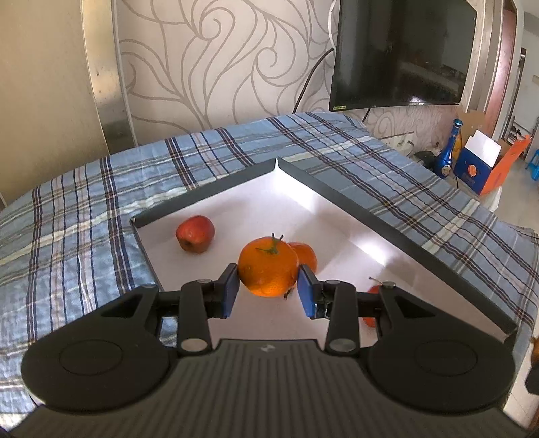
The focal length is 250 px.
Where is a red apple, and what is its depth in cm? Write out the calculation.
Location: (195, 233)
Endpoints: (188, 218), (204, 251)
Size in pixels = sqrt((204 - 188)**2 + (251 - 218)**2) = 37 px
True size ~ 3.3 cm
Depth = focal length * true size / size in pixels = 250 * 3.3 / 37 = 22.3 cm
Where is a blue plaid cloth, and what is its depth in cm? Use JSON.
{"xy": [84, 219], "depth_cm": 25.5}
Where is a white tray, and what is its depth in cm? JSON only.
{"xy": [337, 199], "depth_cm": 23.5}
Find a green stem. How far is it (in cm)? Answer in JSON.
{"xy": [273, 247], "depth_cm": 14.1}
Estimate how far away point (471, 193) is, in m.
0.971
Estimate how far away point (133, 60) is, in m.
0.362
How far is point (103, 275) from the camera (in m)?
0.200
